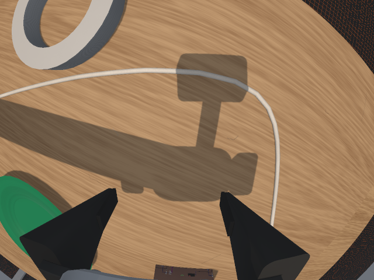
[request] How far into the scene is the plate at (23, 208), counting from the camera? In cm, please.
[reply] 17.8 cm
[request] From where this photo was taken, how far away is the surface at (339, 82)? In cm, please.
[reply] 14.0 cm
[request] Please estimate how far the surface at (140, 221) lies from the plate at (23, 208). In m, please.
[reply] 0.176 m
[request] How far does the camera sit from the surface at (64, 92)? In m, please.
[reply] 0.143 m
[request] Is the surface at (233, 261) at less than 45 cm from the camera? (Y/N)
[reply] Y
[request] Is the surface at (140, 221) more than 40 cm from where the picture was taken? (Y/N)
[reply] N
